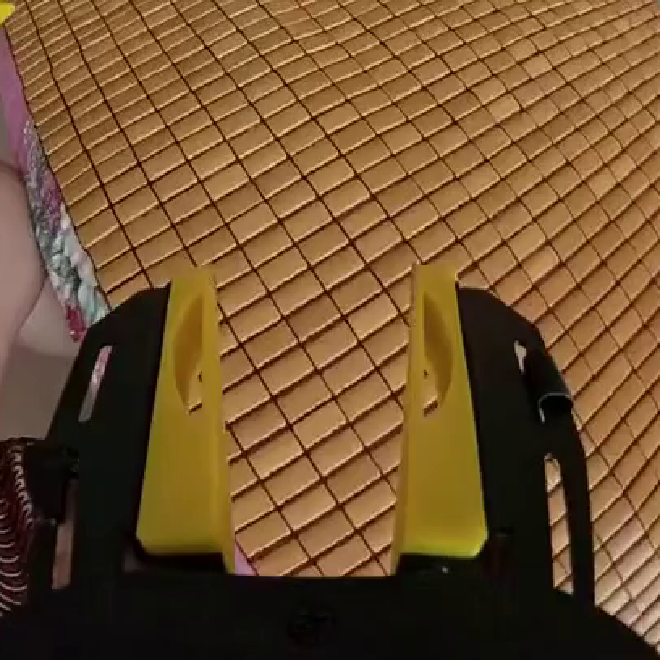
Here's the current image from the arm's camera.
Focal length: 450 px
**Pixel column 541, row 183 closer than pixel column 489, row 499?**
No

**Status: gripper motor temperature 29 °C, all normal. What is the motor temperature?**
29 °C

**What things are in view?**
A black gripper with yellow fingers, a brown tiled mat with a colourful edge, part of someone's bare skin, and some dark patterned fabric.

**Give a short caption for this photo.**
An open gripper hovers above a mat of small brown tiles.

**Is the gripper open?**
Yes, it's open.

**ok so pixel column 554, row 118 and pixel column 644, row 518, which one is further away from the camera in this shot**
Pixel column 554, row 118

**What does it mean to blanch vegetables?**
Boil them briefly, then chill in ice water.

